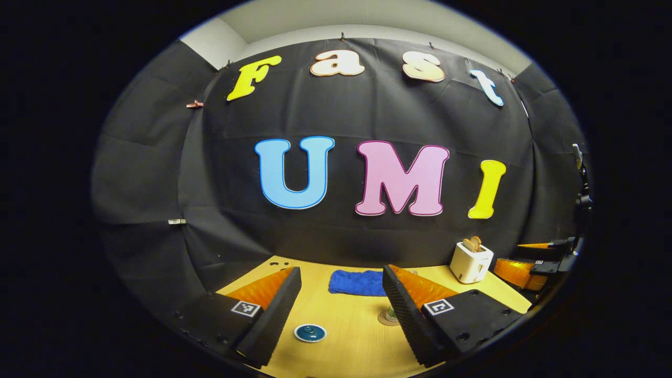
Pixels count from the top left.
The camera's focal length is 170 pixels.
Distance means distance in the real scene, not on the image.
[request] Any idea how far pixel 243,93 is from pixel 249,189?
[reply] 56.6cm
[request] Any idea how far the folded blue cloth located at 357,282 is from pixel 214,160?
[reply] 92.2cm
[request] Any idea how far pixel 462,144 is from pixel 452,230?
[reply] 40.6cm
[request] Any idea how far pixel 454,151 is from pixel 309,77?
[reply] 69.0cm
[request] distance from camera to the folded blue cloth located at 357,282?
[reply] Depth: 57.9cm.
